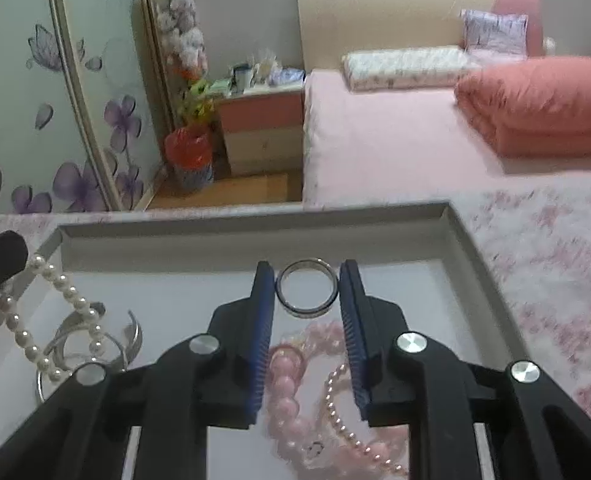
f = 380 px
In this image, which is closer: the shallow white tray seen at (462, 265) or the spot at (403, 86)? shallow white tray seen at (462, 265)
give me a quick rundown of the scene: A dark two-finger gripper holds a small ring above a shallow white tray with beaded jewelry and metal loops in it. The tray sits on a floral-patterned surface. Behind it is a bedroom with a pink bed, a small cluttered cabinet and a flower-decorated panel on the left.
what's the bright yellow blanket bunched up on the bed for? The bunched-up bedding on the bed is pink or coral, not yellow, and its purpose isn't clear from the photo.
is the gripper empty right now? No, it's holding a ring between its fingertips.
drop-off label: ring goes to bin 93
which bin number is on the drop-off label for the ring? Bin 93
